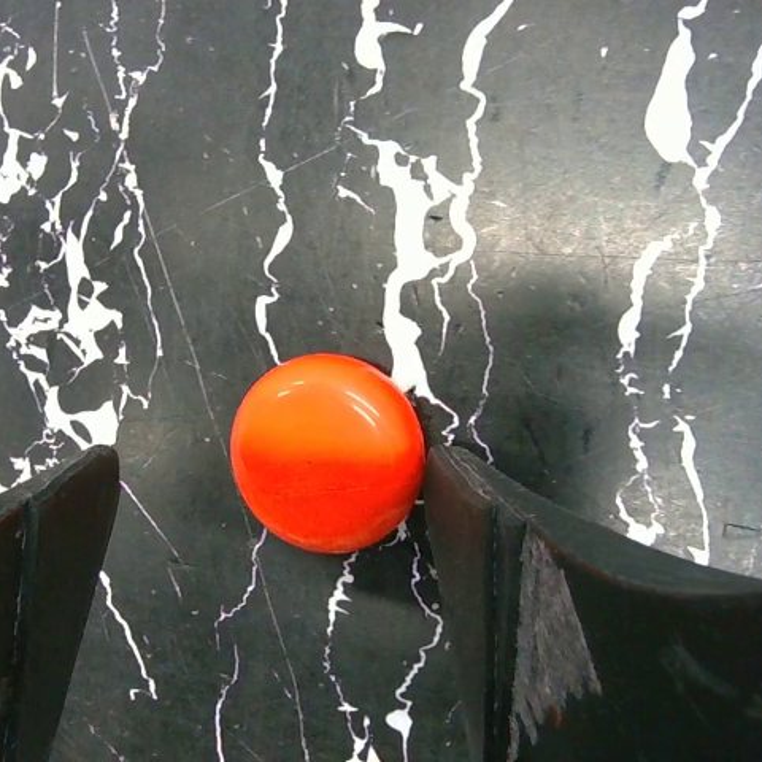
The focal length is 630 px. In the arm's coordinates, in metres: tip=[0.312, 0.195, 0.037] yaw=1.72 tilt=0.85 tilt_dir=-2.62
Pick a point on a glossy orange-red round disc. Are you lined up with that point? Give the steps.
Glossy orange-red round disc: at (329, 453)
Where the gripper would land if lowered straight down: (270, 457)
Error right in the image ~ 0.014 m
Error up in the image ~ 0.002 m
Image right, in the arm's axes = (cos(yaw), sin(yaw)) = (cos(1.72), sin(1.72)) = (-0.149, 0.989)
Image up, in the arm's axes = (-sin(yaw), cos(yaw)) = (-0.989, -0.149)
Move = error right * image right + error up * image up = 0.014 * (-0.149, 0.989) + 0.002 * (-0.989, -0.149) = (-0.004, 0.014) m
New position = tip + move = (0.312, 0.195) + (-0.004, 0.014) = (0.308, 0.209) m
Length of the move = sqrt((-0.004)**2 + 0.014**2) = 0.015 m
Lined up (within 0.02 m)? 0.015 < 0.02, so yes
